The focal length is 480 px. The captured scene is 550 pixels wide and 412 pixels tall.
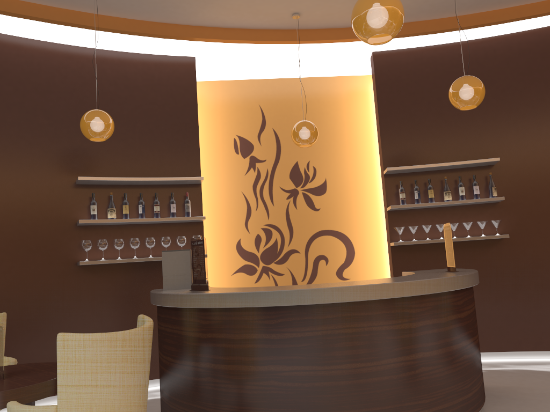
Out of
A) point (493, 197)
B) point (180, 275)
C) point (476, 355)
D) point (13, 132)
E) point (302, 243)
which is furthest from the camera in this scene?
point (302, 243)

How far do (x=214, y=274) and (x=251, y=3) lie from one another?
3312 mm

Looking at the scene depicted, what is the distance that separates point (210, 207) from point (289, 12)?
2.63 metres

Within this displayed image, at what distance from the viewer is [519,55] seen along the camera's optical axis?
563cm

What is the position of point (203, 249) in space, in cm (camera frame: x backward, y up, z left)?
(-367, -34, 55)

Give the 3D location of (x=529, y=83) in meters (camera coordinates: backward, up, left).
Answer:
(-5.57, 1.43, -2.98)

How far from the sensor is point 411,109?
583 cm

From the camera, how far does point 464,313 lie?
354 cm

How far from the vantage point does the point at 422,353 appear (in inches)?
125

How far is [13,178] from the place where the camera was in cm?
480

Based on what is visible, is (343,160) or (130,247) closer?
(130,247)

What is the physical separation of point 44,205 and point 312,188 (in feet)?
10.8

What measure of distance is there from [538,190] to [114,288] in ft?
16.0

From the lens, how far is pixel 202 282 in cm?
367

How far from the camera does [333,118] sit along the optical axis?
6.60 m

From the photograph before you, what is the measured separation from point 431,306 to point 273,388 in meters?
1.21

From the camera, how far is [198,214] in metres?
5.52

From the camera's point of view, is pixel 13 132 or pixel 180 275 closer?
pixel 180 275

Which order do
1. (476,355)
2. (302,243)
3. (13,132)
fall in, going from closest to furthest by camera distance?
(476,355) → (13,132) → (302,243)

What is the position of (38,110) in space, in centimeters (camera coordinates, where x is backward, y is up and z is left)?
(-501, 100, 248)

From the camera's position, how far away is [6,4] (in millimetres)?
4622

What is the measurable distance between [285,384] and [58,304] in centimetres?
291
